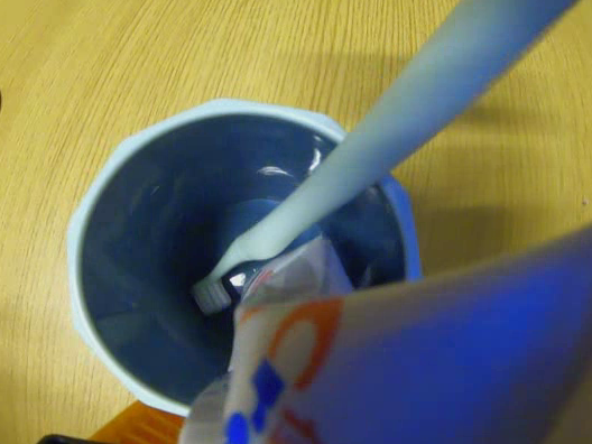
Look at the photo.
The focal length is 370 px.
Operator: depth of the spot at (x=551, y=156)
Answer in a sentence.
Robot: By my estimate, the spot at (x=551, y=156) is 0.181m from the camera.
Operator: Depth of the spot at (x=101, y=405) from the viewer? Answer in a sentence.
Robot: Looking through the camera, the spot at (x=101, y=405) is about 0.156m away.
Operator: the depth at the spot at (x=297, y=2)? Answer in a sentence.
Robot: The spot at (x=297, y=2) appears at a camera distance of 0.197m.
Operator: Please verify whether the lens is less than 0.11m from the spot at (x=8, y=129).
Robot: no
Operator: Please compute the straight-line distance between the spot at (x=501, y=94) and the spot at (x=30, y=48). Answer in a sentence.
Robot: Measured point to point, the spot at (x=501, y=94) and the spot at (x=30, y=48) are 0.339m apart.
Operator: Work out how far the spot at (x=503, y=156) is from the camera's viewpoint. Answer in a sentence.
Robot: Measured from the camera, the spot at (x=503, y=156) is 0.181m away.
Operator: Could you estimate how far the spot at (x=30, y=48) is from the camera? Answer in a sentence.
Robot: The estimated depth of the spot at (x=30, y=48) from the camera is 0.189m.
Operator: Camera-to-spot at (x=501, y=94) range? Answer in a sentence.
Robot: The range from the camera to the spot at (x=501, y=94) is 0.188m.
